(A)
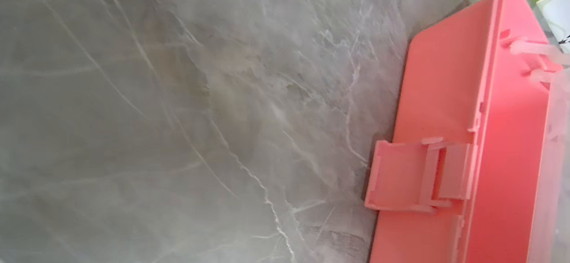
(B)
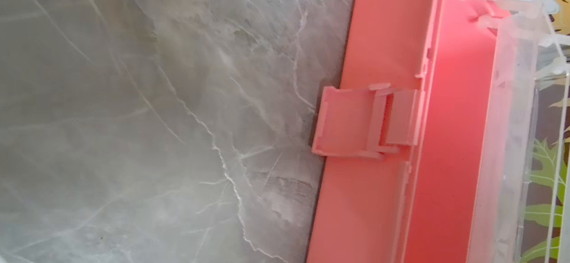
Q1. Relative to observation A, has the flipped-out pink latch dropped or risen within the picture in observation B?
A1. risen

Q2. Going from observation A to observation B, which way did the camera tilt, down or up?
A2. down

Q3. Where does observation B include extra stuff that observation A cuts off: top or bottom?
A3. bottom

